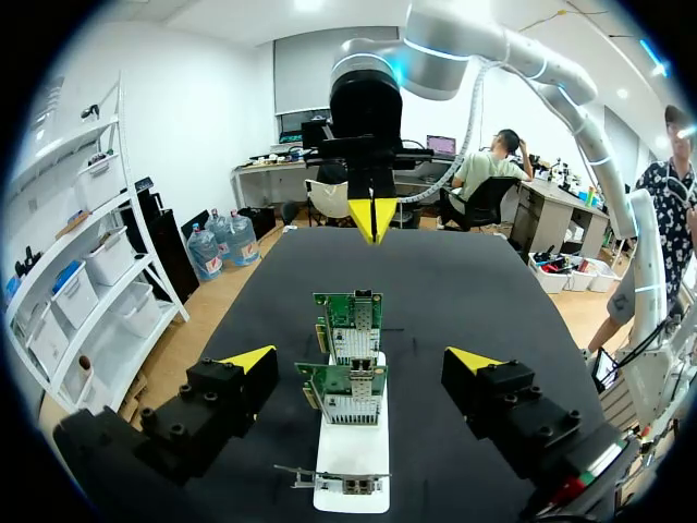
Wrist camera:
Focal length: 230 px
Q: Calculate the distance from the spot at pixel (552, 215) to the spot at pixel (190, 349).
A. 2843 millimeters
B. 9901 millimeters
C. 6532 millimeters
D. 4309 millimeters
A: A
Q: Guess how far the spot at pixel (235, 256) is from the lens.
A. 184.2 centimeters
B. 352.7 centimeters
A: A
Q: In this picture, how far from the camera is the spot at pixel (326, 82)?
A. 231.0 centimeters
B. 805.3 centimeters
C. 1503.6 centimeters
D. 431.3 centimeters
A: A
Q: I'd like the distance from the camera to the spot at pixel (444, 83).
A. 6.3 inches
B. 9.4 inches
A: B
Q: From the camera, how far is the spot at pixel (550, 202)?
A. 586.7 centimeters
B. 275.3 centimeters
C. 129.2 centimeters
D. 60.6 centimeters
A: C
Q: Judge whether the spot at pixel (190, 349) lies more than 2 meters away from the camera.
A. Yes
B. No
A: B
